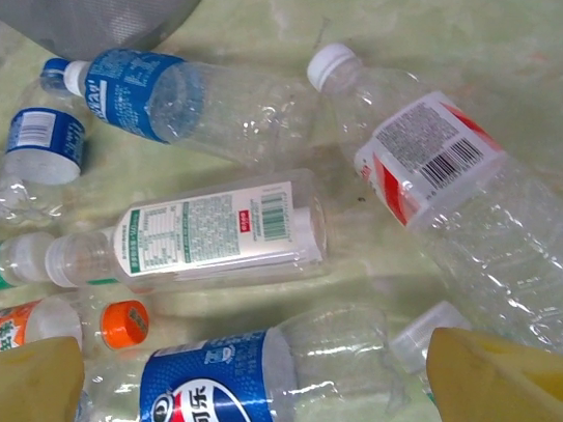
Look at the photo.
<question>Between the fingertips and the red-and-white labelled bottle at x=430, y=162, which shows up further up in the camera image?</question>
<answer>the red-and-white labelled bottle at x=430, y=162</answer>
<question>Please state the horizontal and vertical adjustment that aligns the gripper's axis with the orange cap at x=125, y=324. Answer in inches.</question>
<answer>left: 3.2, down: 4.5</answer>
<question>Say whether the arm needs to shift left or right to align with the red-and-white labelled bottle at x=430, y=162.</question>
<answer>right</answer>
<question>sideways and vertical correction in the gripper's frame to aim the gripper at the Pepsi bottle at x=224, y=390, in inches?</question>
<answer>left: 0.5, down: 4.3</answer>
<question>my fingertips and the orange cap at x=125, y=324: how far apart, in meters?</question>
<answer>0.192</answer>
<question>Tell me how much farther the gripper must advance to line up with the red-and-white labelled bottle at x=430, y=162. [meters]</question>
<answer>0.116</answer>
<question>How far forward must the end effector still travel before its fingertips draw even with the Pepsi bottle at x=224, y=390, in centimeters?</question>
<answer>7.9</answer>
